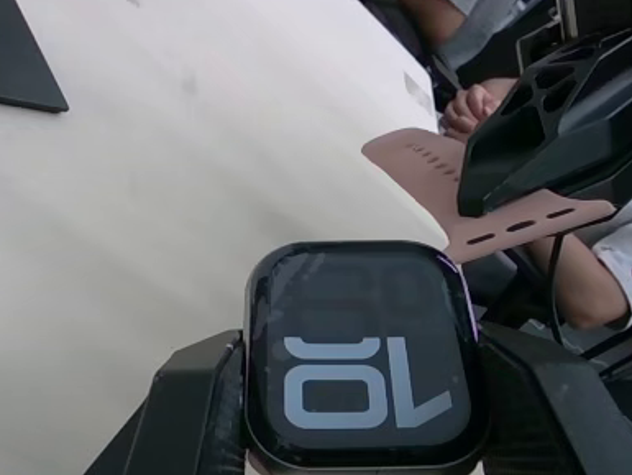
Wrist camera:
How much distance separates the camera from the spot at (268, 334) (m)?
Somewhere near 0.094 meters.
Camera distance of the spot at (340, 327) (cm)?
9.5 centimeters, roughly.
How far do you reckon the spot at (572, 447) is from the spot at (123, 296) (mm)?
Straight line: 173 millimeters.
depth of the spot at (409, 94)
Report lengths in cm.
The spot at (409, 94) sits about 61.4 centimeters away.
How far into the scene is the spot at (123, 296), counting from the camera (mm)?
211 millimeters, roughly.
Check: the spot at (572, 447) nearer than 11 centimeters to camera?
Yes
